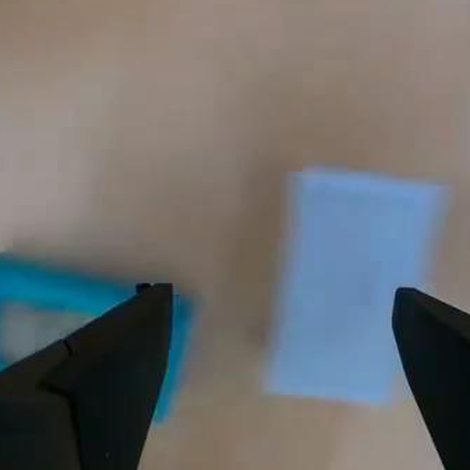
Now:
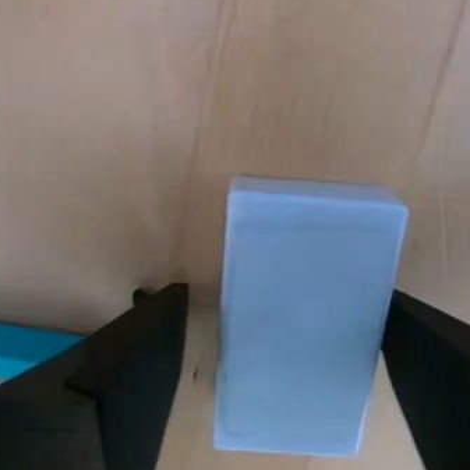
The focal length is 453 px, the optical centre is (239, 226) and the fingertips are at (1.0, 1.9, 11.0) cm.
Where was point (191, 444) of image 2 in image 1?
[245, 392]
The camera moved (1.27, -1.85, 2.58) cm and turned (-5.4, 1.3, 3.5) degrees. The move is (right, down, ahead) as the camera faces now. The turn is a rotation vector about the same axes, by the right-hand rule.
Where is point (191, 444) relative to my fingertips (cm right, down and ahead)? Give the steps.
Same point in image 1: (245, 392)
Lens distortion: small
Without the rotation = (245, 392) rotated by (5.4, -1.3, -3.5) degrees = (243, 345)
Shift in y = 345 - 444 = -99 px
Pixels from centre = 345 - 226 = 119 px
Depth = (focal length × move down - pixels from centre × move ahead) / shift = (453 × (-1.85) - 119 × 2.58) / (-99) = (-838.05 - 307.02) / (-99) = -1145.07 / (-99) = 11.6 cm
Right of the camera = (x - centre x) × depth / focal length = (191 - 239) × 11.6 / 453 = -1.2 cm
Down from the camera = (y - centre y) × depth / focal length = (444 - 226) × 11.6 / 453 = 5.6 cm
From the fingertips = (right, down, depth) - fingertips = (-1.2, 5.6, 11.6) - (1.0, 1.9, 11.0) = (-2.2, 3.7, 0.6) cm
If I closed now, would that point be between the fingertips? no
